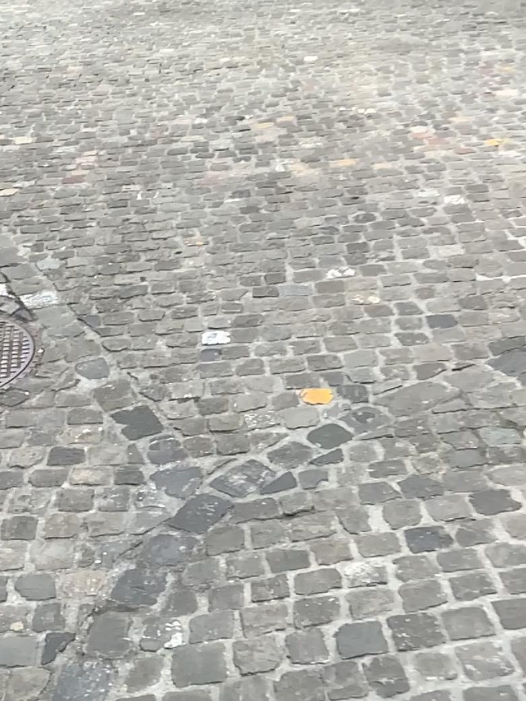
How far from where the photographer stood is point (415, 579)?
2.23m

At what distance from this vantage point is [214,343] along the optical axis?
3328mm

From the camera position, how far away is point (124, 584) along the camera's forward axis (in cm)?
233

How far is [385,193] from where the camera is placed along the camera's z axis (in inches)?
174

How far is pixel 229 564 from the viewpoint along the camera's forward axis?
236 centimetres

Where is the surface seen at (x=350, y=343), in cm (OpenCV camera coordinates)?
(26, -2, 328)

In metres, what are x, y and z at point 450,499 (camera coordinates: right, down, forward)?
(0.43, 0.34, 2.49)

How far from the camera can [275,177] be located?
464cm

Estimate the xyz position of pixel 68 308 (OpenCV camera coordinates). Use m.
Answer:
(-0.66, -0.14, 3.61)

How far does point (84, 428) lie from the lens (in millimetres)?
2917

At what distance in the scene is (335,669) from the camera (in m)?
2.02

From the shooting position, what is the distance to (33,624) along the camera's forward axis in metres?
2.22
